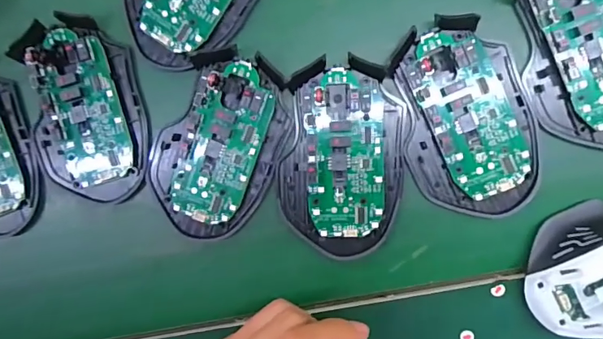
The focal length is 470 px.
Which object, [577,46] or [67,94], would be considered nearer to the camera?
[577,46]

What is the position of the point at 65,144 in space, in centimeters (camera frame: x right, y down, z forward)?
(-14.8, -1.6, 29.4)

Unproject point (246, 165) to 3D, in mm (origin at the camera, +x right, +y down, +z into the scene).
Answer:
(-33, -3, 285)

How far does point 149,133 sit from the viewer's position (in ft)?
0.962

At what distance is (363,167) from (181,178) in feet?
0.364

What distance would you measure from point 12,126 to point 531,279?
1.089 ft

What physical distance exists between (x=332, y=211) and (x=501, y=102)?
0.116 metres

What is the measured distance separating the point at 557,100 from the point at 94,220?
0.292m

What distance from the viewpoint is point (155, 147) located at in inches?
11.52

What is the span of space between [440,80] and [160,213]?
0.191m

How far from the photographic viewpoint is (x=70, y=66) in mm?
288

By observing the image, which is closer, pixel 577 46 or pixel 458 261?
pixel 577 46

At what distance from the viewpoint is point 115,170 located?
29.2 cm

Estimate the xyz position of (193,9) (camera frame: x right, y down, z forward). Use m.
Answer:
(-0.065, -0.097, 0.282)

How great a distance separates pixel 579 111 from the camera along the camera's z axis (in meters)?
0.265

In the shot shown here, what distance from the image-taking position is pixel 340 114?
0.280 m

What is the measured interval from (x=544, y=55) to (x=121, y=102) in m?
0.255

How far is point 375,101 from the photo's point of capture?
0.274 m

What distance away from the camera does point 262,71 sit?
0.921 feet

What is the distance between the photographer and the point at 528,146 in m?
0.272
